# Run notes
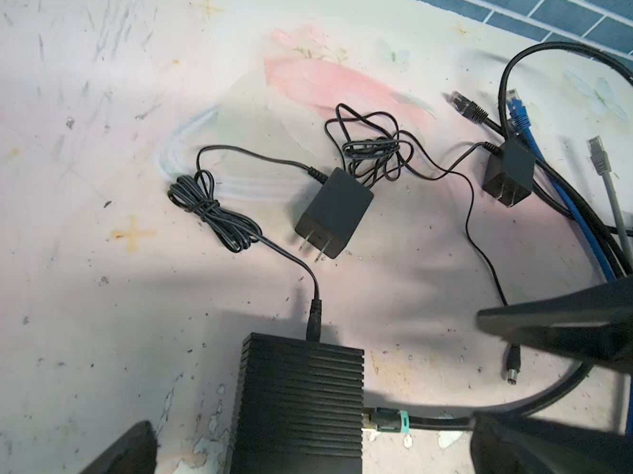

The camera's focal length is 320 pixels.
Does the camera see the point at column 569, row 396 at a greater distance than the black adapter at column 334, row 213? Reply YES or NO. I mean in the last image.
YES
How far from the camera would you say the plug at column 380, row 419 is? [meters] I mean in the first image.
Estimated at 0.177 metres.
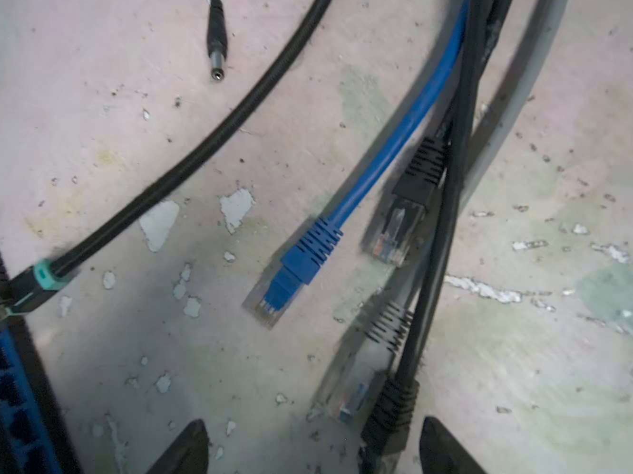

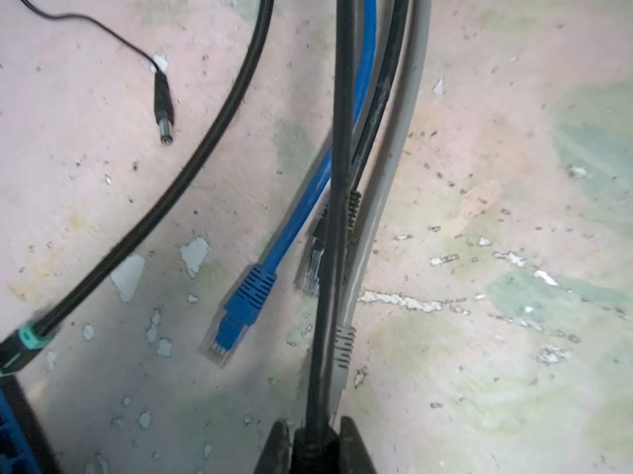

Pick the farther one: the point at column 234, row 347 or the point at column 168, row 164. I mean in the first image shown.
The point at column 168, row 164, it's more distant.
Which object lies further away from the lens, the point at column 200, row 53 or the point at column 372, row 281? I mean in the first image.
My answer is the point at column 200, row 53.
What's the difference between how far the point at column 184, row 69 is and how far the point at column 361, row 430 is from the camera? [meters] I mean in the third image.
by 0.037 metres
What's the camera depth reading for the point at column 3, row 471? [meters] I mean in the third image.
About 0.124 metres from the camera.
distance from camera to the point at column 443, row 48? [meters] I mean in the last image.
Looks like 0.144 metres.
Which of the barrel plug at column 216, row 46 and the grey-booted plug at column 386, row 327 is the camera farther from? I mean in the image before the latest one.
The barrel plug is further away.
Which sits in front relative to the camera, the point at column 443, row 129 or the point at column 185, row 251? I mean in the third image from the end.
The nearer one is the point at column 185, row 251.
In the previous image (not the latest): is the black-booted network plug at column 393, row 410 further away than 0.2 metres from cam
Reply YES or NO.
NO
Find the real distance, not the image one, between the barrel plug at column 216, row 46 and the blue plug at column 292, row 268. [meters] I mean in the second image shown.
The distance is about 0.094 metres.
